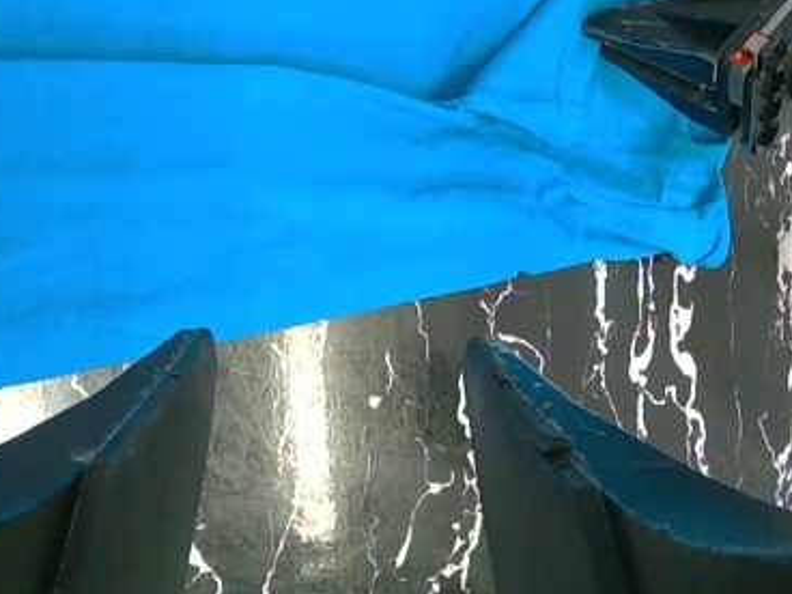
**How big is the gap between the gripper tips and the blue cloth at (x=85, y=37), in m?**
approx. 0.190 metres

